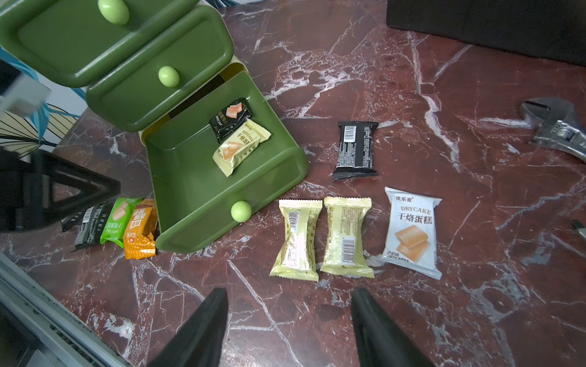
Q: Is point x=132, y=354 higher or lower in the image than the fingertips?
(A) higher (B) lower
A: B
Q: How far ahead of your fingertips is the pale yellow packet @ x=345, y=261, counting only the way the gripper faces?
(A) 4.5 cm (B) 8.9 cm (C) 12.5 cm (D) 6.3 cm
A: B
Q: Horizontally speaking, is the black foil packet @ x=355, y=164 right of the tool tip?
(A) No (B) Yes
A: B
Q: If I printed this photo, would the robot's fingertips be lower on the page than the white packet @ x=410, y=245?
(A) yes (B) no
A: A
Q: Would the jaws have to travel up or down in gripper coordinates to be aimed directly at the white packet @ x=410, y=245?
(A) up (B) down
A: B
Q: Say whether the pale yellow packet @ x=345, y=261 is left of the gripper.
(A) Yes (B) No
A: B
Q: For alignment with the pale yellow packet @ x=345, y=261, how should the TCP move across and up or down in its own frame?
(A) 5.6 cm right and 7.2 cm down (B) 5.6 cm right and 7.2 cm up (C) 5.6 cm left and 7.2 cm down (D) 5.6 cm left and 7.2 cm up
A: A
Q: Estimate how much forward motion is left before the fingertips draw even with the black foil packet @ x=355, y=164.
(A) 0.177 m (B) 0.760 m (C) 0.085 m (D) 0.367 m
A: A
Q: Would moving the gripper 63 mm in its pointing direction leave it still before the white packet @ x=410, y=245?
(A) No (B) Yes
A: B
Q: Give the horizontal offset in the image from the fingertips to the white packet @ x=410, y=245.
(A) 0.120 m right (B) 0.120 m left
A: A
